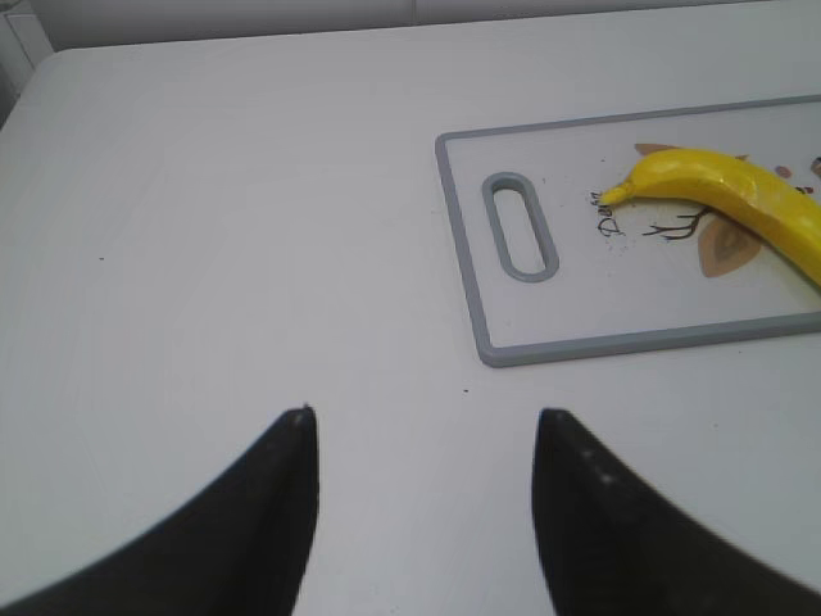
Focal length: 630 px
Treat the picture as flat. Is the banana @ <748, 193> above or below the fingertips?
above
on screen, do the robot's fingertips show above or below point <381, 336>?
below
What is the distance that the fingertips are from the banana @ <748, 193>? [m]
about 0.392 m
